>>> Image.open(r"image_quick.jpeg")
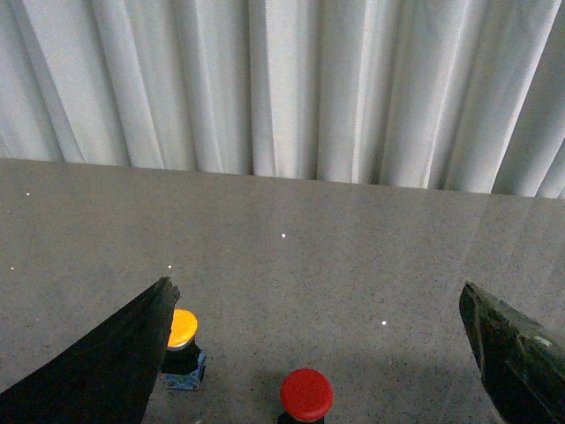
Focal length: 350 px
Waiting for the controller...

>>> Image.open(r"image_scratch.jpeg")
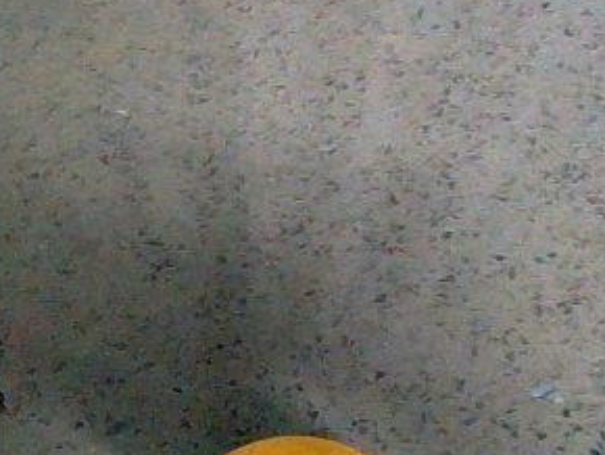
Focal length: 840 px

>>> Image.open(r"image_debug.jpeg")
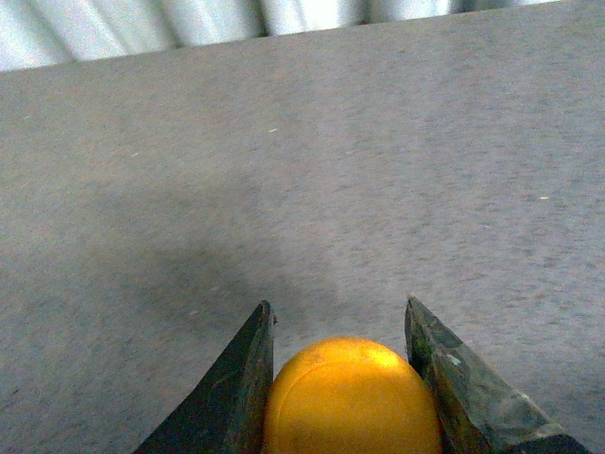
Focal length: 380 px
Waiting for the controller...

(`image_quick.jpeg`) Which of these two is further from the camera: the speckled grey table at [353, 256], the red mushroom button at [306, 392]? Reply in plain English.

Between the speckled grey table at [353, 256] and the red mushroom button at [306, 392], the greater distance from the camera belongs to the speckled grey table.

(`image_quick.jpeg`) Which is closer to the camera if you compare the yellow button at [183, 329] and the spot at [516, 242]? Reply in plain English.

From the camera's viewpoint, the closer of the yellow button at [183, 329] and the spot at [516, 242] is the yellow button at [183, 329].

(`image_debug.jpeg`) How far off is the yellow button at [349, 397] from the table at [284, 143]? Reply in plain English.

As the crow flies, the table at [284, 143] to the yellow button at [349, 397] is 331 mm.

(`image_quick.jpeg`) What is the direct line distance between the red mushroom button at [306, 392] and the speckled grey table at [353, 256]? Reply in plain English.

Straight-line distance, the red mushroom button at [306, 392] to the speckled grey table at [353, 256]: 274 mm.

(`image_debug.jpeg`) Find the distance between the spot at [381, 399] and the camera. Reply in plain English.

In camera coordinates, the spot at [381, 399] has a depth of 71 mm.

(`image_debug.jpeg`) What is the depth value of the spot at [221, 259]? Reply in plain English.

Along the camera's viewing axis, the spot at [221, 259] is 315 mm out.

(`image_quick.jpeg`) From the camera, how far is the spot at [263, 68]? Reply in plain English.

Measured from the camera, the spot at [263, 68] is 603 mm away.

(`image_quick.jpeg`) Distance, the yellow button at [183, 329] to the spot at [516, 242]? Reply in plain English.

The real-world distance between the yellow button at [183, 329] and the spot at [516, 242] is approximately 504 mm.

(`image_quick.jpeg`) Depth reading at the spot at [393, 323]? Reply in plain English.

The spot at [393, 323] lies at roughly 398 mm from the camera.

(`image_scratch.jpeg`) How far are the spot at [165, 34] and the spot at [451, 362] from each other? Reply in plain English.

distance from the spot at [165, 34] to the spot at [451, 362] is roughly 120 mm

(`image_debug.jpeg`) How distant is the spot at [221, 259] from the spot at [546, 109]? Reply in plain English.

Measured point to point, the spot at [546, 109] and the spot at [221, 259] are 329 mm apart.

